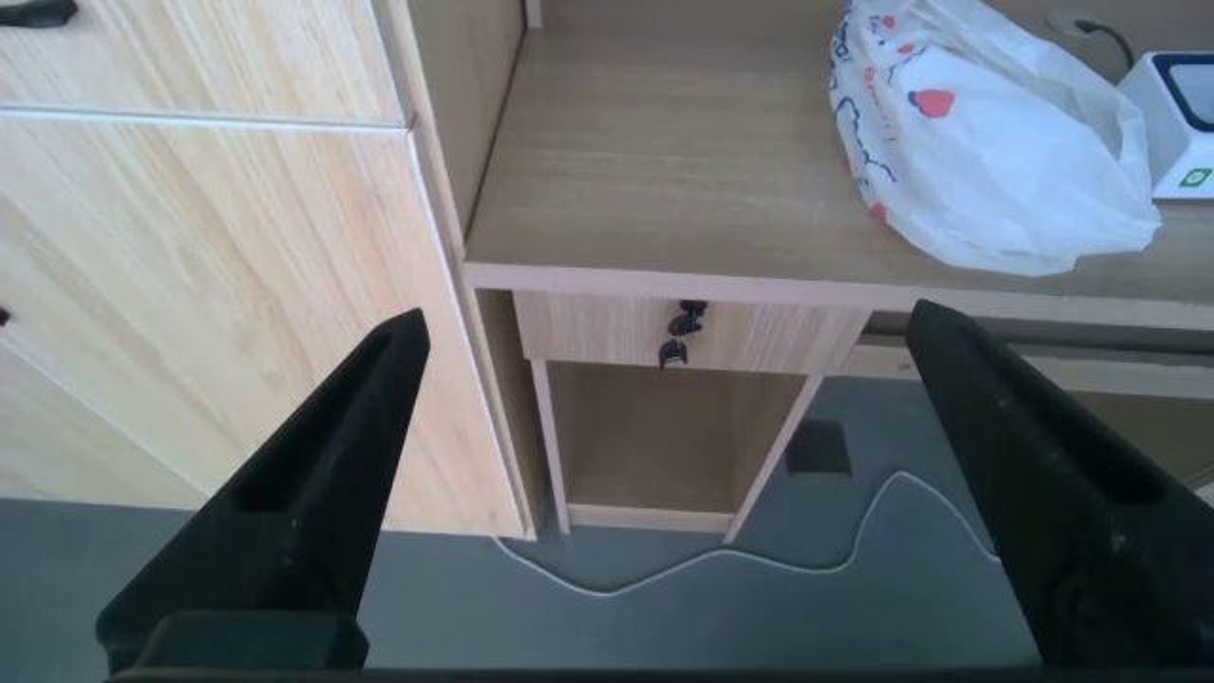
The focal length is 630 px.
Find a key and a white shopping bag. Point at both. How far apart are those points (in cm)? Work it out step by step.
Key: pixel (681, 327), depth ≈ 50.6 cm
White shopping bag: pixel (989, 124), depth ≈ 40.6 cm
Gap in the image plane ≈ 23.1 cm
Depth gap = 50.6 − 40.6 = 10.0 cm
Distance = √(gap in the image plane² + depth gap²) = √(23.1² + 10.0²) = 25.2 cm
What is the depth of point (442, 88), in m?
0.402
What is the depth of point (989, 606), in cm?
101.0
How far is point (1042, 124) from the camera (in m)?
0.398
